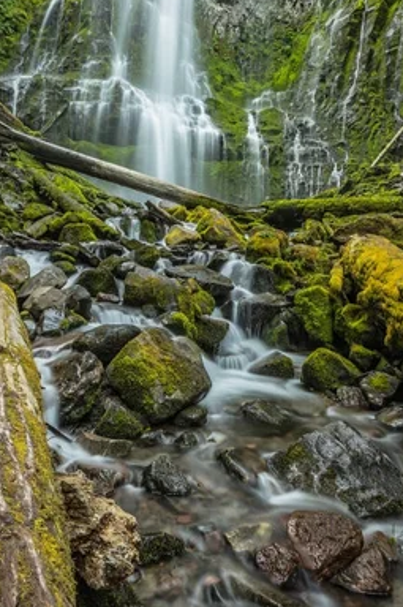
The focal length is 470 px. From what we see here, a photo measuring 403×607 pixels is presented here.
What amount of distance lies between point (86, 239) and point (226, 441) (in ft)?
16.0

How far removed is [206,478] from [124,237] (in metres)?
5.76

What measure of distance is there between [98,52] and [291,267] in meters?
16.9

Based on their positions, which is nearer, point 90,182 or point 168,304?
point 168,304

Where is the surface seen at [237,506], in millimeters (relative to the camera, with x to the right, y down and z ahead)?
(255, 1355, 3308)

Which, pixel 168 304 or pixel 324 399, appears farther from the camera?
pixel 168 304

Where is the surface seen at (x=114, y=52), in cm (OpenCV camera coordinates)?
(-379, -1095, 1989)

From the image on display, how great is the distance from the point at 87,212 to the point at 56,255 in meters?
2.31

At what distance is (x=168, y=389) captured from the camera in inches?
163

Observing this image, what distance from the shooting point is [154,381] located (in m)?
4.10

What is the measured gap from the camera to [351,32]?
17078mm

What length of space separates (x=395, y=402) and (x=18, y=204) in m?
7.32

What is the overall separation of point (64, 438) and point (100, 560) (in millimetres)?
1857

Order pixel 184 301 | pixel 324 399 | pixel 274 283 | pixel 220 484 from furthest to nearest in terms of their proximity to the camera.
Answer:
pixel 274 283 > pixel 184 301 > pixel 324 399 > pixel 220 484

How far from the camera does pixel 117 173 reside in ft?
33.4

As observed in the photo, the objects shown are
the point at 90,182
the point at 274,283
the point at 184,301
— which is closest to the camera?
the point at 184,301

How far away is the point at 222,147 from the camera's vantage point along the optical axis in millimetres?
17678

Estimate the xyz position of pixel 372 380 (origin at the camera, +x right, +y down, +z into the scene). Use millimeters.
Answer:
(1683, 743, 4605)

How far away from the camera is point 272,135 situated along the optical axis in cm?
1799

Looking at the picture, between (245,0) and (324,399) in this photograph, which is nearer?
(324,399)

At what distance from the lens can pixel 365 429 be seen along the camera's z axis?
4.10m

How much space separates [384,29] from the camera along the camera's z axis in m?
16.1

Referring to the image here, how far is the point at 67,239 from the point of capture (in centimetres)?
777
